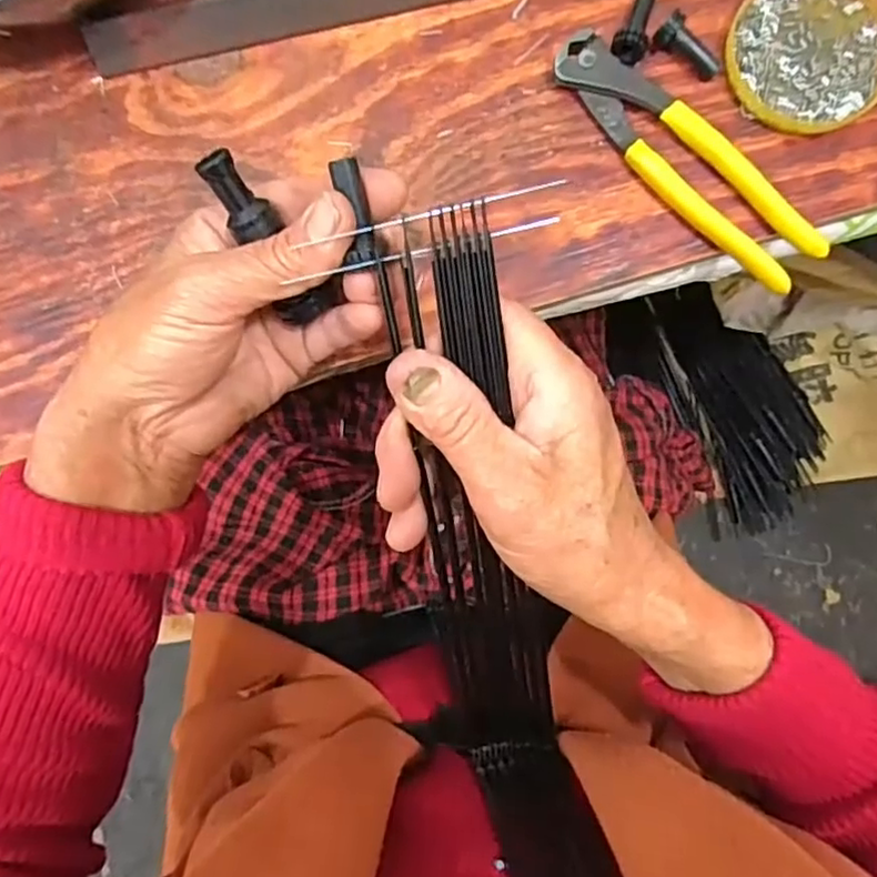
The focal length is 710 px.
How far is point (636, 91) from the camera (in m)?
0.353
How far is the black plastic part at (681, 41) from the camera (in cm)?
36.7
